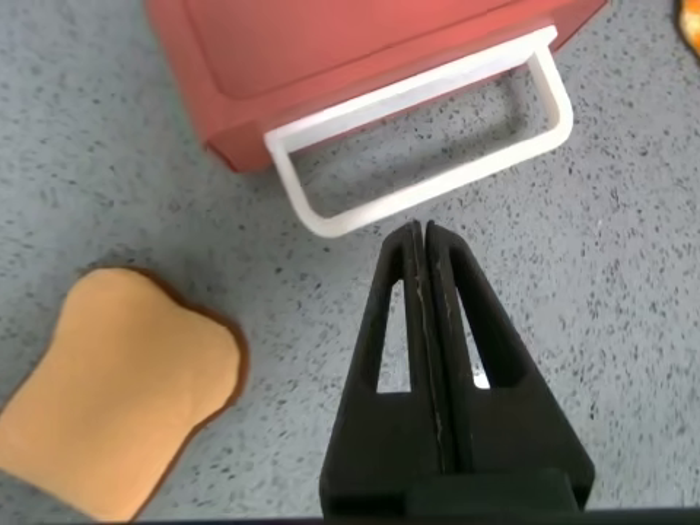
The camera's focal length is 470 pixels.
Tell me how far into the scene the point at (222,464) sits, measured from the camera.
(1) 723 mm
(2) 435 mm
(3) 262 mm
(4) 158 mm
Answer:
3
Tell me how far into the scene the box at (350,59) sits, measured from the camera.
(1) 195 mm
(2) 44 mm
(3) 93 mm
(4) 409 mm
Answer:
1
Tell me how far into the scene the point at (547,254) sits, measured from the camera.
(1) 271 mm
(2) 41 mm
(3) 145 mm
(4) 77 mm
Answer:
1
